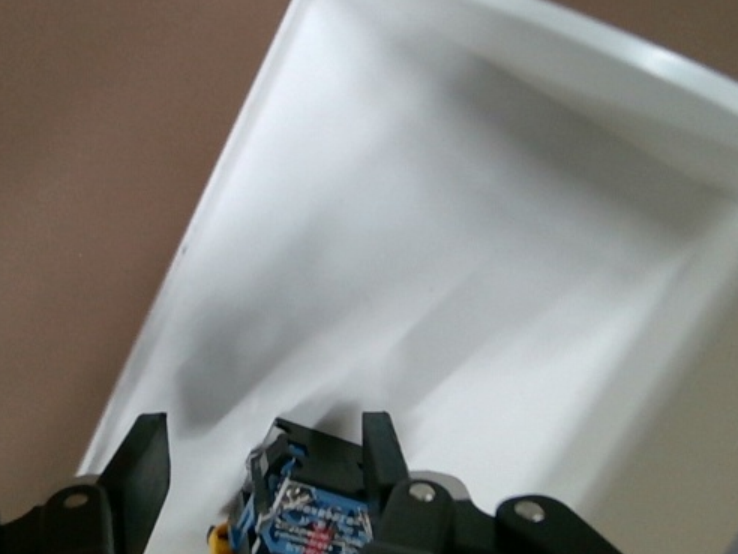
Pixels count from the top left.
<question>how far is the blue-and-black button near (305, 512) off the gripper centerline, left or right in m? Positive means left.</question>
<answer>-0.011</answer>
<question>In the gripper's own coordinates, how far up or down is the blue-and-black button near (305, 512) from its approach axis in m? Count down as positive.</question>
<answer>0.014</answer>
